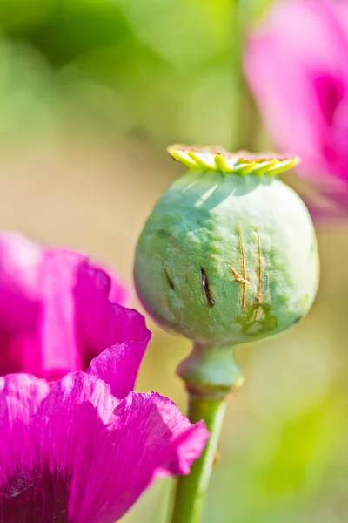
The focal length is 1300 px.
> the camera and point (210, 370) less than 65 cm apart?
yes
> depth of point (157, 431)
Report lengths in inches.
11.8 in
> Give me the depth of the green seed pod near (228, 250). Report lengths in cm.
29.9 cm
